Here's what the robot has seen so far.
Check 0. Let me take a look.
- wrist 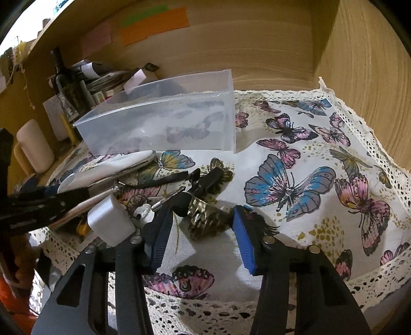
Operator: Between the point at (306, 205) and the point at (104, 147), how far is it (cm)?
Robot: ~28.2 cm.
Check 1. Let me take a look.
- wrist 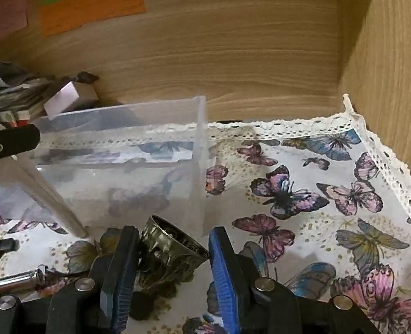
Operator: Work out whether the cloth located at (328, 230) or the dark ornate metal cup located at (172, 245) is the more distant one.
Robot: The cloth.
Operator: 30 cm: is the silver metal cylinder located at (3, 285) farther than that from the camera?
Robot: No.
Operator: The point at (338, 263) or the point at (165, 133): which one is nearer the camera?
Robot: The point at (338, 263).
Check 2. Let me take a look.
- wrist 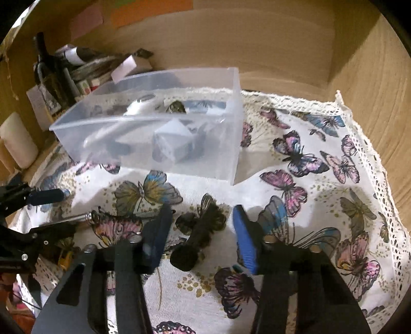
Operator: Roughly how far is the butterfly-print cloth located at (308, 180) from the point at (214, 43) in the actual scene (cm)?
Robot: ~31.7 cm.
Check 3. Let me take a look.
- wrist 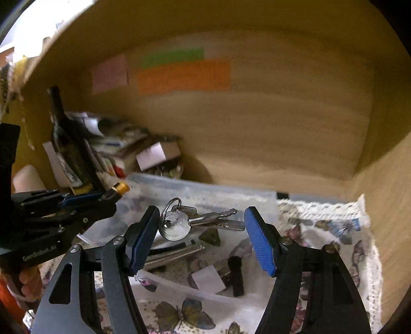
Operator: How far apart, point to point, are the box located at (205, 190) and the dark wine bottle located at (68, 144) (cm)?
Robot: ~28.2 cm.
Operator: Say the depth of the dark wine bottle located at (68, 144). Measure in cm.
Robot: ~22.9 cm.
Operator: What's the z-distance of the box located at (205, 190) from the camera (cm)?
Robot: ~25.8 cm.
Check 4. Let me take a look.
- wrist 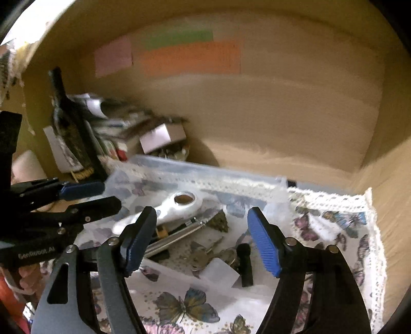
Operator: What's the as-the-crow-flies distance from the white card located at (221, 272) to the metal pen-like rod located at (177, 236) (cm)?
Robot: ~8.3 cm.
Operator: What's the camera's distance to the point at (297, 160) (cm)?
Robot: ~29.6 cm.
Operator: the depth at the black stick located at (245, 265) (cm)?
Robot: ~16.6 cm.
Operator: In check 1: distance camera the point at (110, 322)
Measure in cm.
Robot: ~6.0 cm.
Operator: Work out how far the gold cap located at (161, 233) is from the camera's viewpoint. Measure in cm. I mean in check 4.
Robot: ~21.2 cm.
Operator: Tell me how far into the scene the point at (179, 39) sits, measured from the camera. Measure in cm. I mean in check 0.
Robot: ~30.2 cm.
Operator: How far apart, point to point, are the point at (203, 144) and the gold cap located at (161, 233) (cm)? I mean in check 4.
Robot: ~21.7 cm.
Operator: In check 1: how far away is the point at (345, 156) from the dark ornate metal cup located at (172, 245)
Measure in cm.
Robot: ~29.5 cm.
